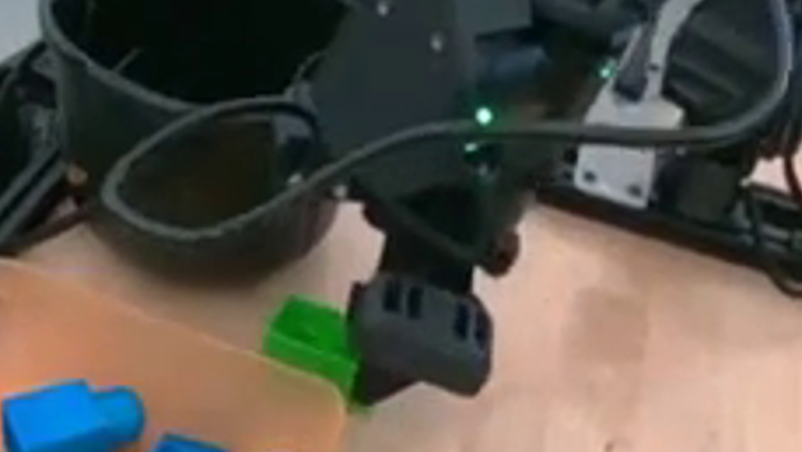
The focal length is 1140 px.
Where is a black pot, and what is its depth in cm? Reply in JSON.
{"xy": [187, 5], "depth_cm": 64.3}
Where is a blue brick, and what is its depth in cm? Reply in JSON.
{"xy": [71, 422], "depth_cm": 49.6}
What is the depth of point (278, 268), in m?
0.617
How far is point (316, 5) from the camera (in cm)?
64.2
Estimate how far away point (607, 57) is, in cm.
42.7
